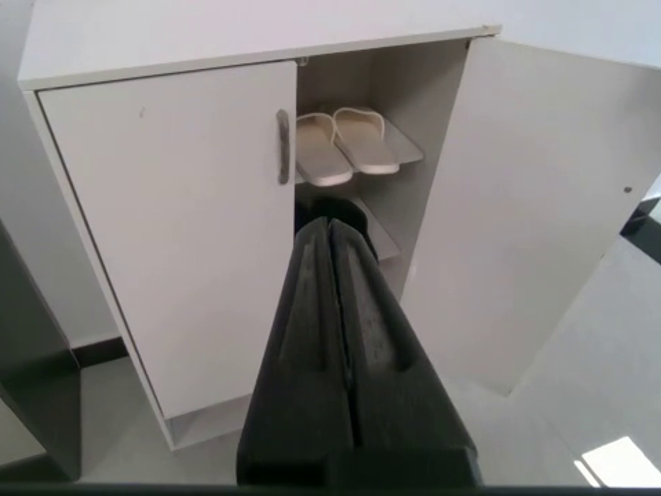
(1) camera to the spot at (624, 382) longer than camera to the spot at (631, 108)? Answer yes or no.
Solution: yes
(2) Where along the depth axis is the spot at (233, 54), counting from the camera, in meters? Leave out the unit.
Solution: 0.432
(3) Figure out whether the spot at (70, 295) or the spot at (652, 53) is nearer the camera.
Solution: spot at (70, 295)
(4) For this photo, is the spot at (474, 181) or the spot at (428, 263) closer to the camera?
Solution: spot at (474, 181)
(5) How far is the spot at (428, 263) to the spot at (624, 382), in meters? Leave out the unit.
Solution: 0.731
